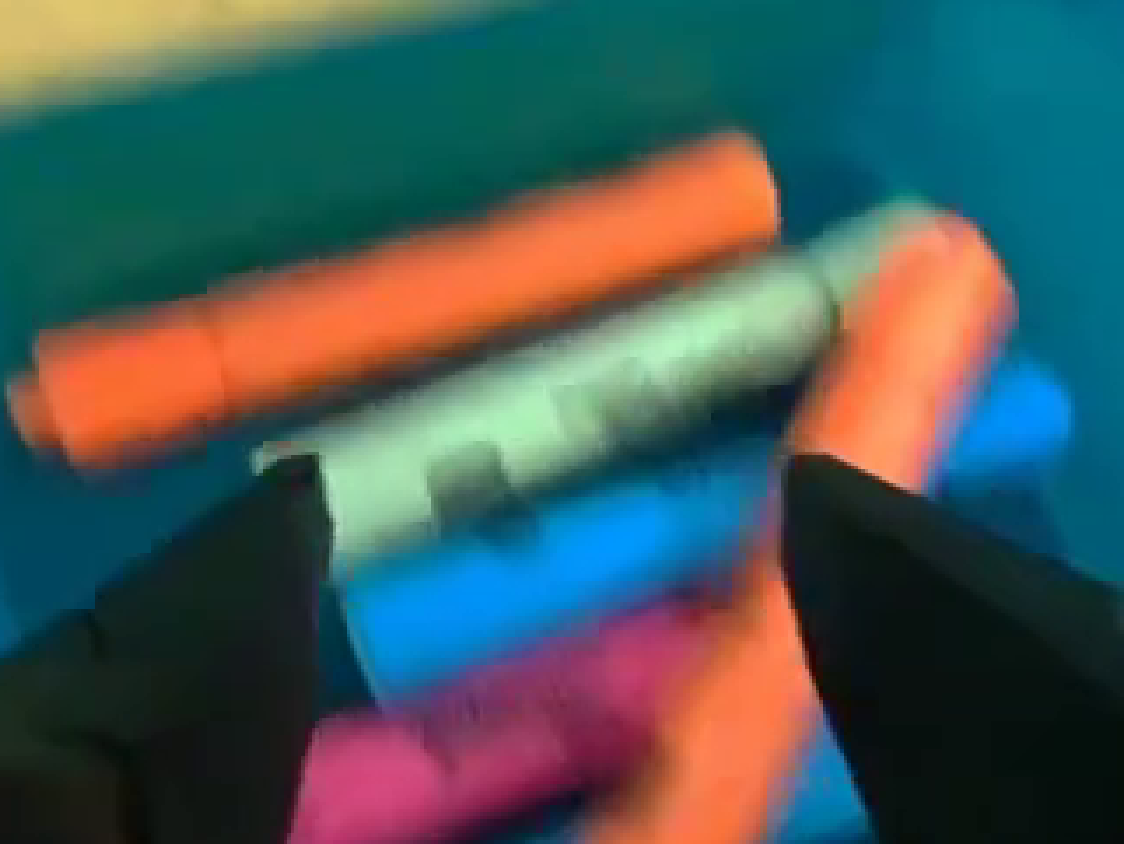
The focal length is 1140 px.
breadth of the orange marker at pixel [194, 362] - 1.8 centimeters.
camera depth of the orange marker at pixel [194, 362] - 16.0 centimeters.
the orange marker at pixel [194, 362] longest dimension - 11.9 centimeters.
